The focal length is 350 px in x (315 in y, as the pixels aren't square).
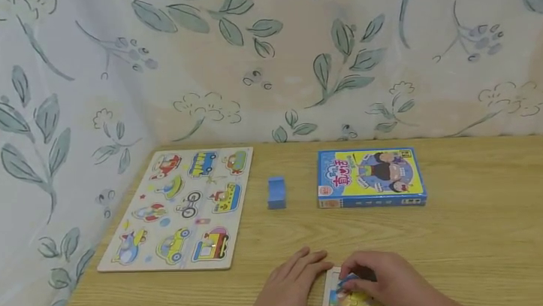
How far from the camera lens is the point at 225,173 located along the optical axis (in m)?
0.744

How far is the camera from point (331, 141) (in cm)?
77.7

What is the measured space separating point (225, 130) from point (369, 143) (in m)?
0.317

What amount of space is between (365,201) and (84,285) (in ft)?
1.602

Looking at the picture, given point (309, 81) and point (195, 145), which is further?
point (195, 145)

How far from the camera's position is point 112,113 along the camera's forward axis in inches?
27.38

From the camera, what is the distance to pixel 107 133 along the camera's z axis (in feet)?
2.262

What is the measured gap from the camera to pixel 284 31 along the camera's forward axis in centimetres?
58.2

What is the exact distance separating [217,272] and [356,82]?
434 millimetres

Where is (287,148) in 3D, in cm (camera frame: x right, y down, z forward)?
(3.6, -1.3, 79.3)

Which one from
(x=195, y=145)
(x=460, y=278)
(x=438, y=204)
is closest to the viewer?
(x=460, y=278)

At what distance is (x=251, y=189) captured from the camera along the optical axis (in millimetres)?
703

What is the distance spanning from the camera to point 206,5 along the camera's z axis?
1.823ft

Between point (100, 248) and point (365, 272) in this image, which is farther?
point (100, 248)

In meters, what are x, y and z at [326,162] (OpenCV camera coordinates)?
(0.109, 0.021, 0.687)

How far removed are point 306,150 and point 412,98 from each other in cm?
25.6

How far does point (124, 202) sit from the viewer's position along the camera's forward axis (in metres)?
0.729

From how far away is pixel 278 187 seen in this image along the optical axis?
676 millimetres

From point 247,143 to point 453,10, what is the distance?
1.643 feet

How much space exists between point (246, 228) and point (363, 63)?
1.254ft

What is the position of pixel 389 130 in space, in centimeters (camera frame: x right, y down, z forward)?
(25.0, -5.4, 72.3)

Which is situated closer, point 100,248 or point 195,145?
point 100,248

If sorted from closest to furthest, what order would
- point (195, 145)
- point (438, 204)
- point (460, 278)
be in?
point (460, 278) < point (438, 204) < point (195, 145)
